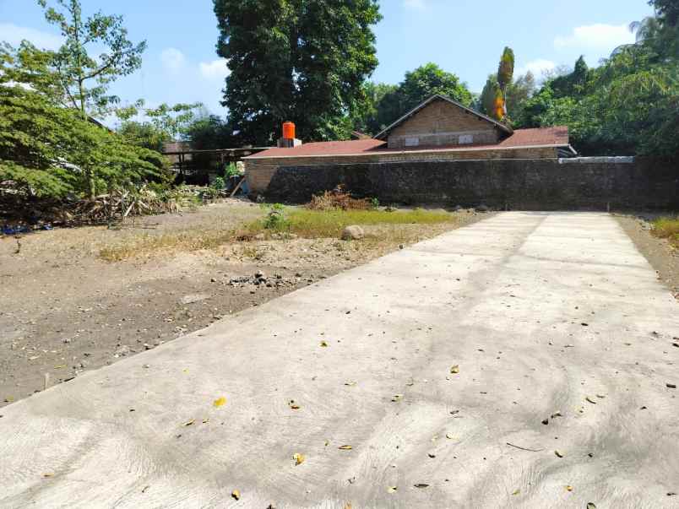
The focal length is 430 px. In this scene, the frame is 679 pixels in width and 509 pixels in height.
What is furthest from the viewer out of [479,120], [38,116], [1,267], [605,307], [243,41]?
[243,41]

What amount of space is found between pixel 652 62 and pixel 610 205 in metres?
14.8

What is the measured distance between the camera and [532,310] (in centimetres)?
396

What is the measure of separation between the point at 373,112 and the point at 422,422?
37523 mm

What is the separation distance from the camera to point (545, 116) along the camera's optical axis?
28641 mm

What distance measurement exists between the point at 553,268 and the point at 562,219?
798cm

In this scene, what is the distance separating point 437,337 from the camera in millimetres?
3346

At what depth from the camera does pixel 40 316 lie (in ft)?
14.3

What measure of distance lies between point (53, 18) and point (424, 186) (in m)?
15.5

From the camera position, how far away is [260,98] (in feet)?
92.8

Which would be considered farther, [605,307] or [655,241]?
[655,241]

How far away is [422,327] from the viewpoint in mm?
3578

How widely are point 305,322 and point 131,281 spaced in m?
3.17

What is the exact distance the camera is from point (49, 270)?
660cm

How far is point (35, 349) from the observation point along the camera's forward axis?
3.52 m

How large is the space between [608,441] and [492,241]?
662cm

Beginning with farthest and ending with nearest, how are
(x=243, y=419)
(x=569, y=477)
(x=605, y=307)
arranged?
(x=605, y=307), (x=243, y=419), (x=569, y=477)

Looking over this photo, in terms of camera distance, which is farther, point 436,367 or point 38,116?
point 38,116

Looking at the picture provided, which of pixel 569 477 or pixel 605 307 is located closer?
pixel 569 477

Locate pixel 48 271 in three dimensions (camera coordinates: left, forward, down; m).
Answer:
(4.42, 6.54, 0.26)

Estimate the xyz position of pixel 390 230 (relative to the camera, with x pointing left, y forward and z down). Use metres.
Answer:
(-1.25, 10.48, -0.58)

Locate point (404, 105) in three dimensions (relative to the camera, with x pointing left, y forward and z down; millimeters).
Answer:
(-6255, 41656, -14473)

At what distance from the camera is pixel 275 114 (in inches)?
1149
